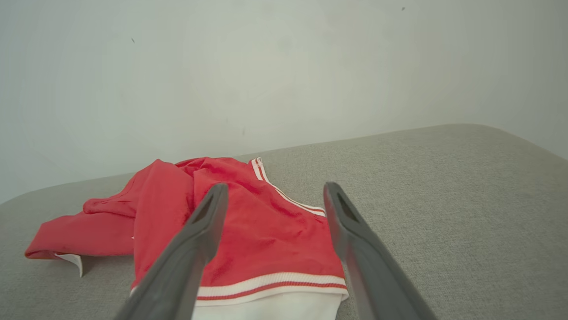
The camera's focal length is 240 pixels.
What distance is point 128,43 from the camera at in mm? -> roughly 539 millimeters
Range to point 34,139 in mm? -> roughly 637 millimeters
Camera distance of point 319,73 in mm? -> roughly 547 millimeters
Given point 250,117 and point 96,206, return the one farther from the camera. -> point 250,117
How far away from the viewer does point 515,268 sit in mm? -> roughly 168 millimeters
